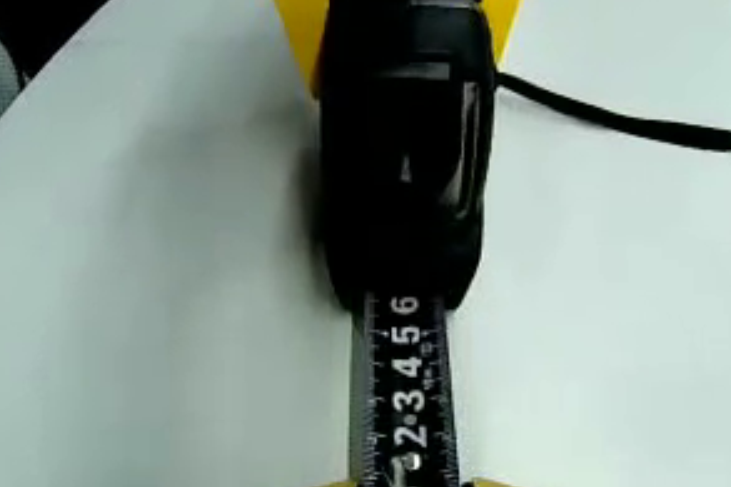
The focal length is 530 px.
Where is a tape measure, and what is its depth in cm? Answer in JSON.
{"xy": [412, 448], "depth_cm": 12.2}
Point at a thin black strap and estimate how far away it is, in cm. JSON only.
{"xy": [662, 131], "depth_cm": 23.3}
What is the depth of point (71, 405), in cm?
13.5
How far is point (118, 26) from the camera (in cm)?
31.2
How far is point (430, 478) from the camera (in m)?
0.117
